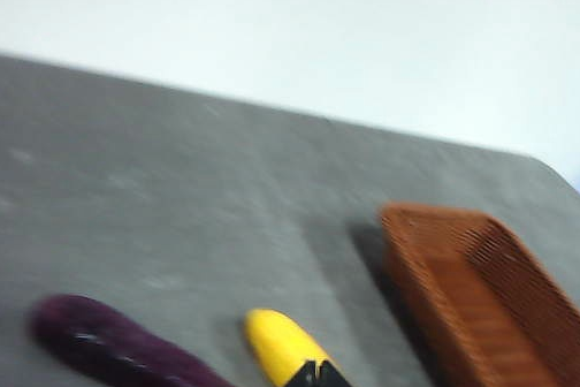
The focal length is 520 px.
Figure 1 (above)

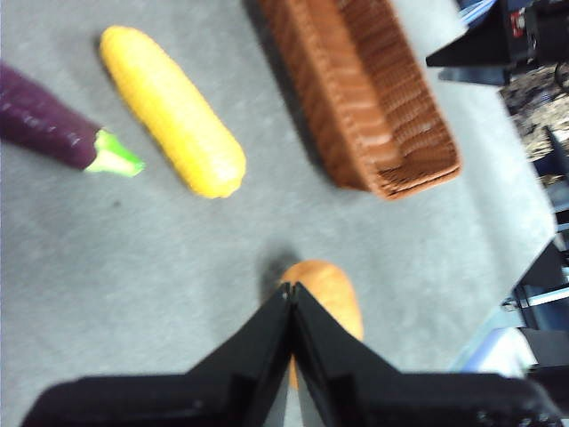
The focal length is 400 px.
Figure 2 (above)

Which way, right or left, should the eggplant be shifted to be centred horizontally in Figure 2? Right.
